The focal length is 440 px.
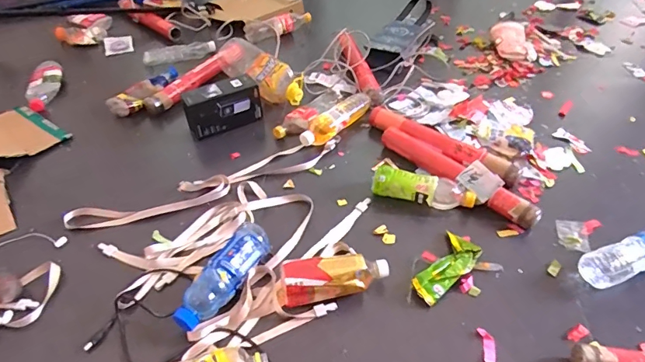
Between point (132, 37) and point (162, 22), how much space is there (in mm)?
128

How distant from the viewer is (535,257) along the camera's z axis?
2.608ft

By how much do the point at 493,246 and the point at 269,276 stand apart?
42.0cm

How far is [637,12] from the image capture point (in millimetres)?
1462

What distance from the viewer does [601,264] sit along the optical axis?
2.417 ft

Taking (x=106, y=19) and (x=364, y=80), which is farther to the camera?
(x=106, y=19)

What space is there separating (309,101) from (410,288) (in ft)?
2.012

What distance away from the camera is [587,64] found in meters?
1.261

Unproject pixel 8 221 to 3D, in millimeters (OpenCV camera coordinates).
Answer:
(-628, 82, 877)

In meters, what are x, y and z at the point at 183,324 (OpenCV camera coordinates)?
(-0.218, 0.224, 0.686)

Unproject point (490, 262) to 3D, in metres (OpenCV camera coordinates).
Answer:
(0.301, 0.145, 0.785)

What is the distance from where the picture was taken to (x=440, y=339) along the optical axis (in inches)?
27.40

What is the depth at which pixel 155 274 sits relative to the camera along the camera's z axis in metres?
0.786

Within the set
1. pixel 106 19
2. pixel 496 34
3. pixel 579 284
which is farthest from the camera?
pixel 106 19

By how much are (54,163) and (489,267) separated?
0.981 metres

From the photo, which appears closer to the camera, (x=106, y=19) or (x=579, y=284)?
(x=579, y=284)

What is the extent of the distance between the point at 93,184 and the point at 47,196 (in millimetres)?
97

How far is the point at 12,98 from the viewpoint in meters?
1.285

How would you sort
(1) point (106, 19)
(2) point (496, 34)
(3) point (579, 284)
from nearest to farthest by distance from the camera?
1. (3) point (579, 284)
2. (2) point (496, 34)
3. (1) point (106, 19)

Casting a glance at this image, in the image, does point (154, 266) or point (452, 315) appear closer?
point (452, 315)

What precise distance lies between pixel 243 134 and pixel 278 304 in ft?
1.638

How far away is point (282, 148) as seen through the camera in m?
1.062

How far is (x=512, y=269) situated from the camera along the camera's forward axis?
2.558 ft
